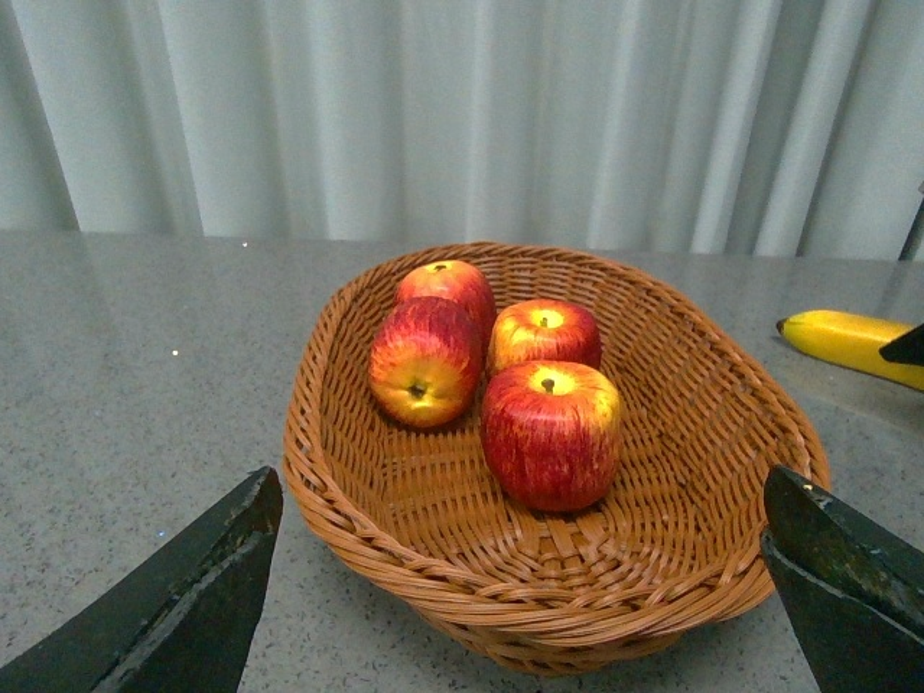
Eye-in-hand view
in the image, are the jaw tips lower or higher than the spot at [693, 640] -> higher
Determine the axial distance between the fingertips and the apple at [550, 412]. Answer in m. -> 0.132
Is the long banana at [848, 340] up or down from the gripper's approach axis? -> down
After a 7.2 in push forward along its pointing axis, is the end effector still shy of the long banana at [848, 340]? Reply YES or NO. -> YES
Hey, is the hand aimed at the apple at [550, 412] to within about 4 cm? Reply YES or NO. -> NO
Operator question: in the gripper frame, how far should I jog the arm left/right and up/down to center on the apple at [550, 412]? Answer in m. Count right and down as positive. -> 0.031, 0.081
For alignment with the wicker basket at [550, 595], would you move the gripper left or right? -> right
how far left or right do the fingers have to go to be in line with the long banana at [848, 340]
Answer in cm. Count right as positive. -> 28.1
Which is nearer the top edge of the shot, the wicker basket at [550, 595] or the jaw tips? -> the jaw tips
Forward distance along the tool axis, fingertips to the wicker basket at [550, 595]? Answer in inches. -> 1.5
